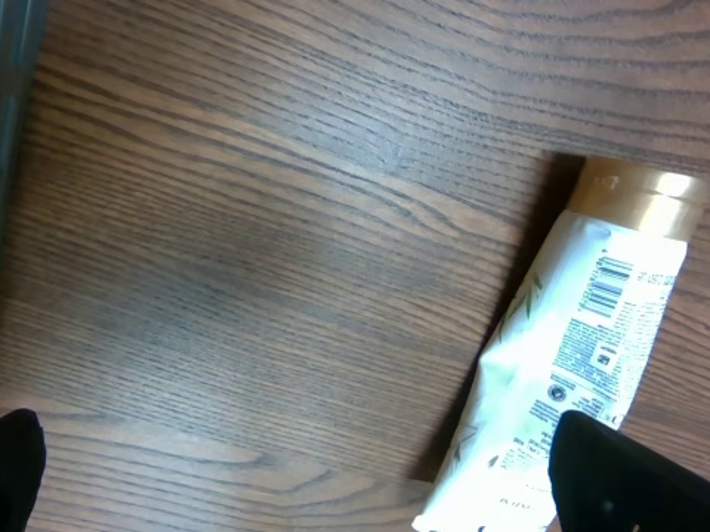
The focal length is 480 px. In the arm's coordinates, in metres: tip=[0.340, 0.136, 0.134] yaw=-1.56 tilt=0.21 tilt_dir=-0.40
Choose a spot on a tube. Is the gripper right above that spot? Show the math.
Tube: pixel (564, 356)
Spot straight below the gripper: (262, 259)
Error right in the picture ≈ 0.149 m
Error up in the picture ≈ -0.046 m
Picture right, in the arm's axes = (cos(yaw), sin(yaw)) = (cos(-1.56), sin(-1.56)) = (0.011, -1.000)
Picture up, in the arm's axes = (-sin(yaw), cos(yaw)) = (1.000, 0.011)
Move = error right × picture right + error up × picture up = 0.149 × (0.011, -1.000) + (-0.046) × (1.000, 0.011) = (-0.044, -0.150) m
Target = tip + move = (0.340, 0.136) + (-0.044, -0.150) = (0.296, -0.014) m
Length of the move = √((-0.044)² + (-0.150)²) = 0.156 m
Lined up (within 0.02 m)? 0.156 ≥ 0.02, so no
